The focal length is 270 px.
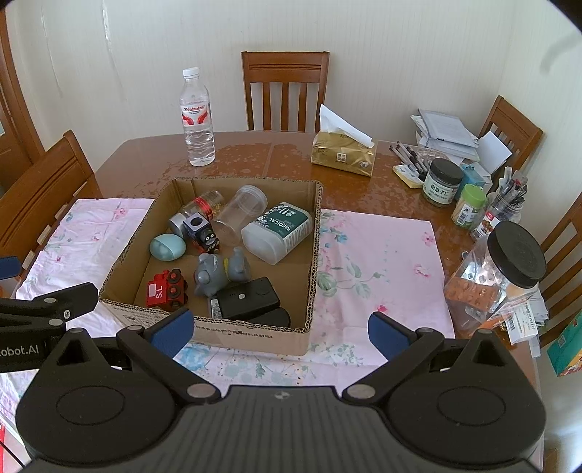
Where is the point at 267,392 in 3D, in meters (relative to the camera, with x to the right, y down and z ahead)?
(-0.003, 0.033, 0.056)

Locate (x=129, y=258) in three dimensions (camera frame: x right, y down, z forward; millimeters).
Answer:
(-206, 11, 326)

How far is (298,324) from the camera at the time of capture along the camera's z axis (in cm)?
31.5

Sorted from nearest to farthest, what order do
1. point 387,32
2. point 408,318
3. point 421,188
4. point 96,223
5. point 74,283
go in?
1. point 408,318
2. point 74,283
3. point 96,223
4. point 421,188
5. point 387,32

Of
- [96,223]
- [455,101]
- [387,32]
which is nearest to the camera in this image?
[96,223]

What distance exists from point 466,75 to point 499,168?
49.8cm

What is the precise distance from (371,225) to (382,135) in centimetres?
105.0

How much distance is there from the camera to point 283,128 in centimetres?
121.1

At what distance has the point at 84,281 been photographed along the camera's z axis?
363 mm

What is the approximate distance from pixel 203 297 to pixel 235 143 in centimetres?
43.5

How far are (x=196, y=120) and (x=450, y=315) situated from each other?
1.847 ft

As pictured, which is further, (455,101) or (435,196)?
(455,101)

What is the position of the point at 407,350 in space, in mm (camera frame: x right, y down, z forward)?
(39, 31, 74)

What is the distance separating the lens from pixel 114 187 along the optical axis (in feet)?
1.76

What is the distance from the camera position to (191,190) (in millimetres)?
434

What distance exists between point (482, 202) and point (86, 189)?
87.2 cm

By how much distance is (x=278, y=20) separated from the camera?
2.823 feet

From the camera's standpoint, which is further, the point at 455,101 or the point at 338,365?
the point at 455,101

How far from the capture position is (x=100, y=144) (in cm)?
138.3

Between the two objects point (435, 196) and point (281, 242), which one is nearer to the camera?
point (281, 242)

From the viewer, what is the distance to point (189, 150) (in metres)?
0.54

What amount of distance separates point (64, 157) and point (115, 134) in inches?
41.35

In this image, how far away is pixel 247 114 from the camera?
1.16 meters
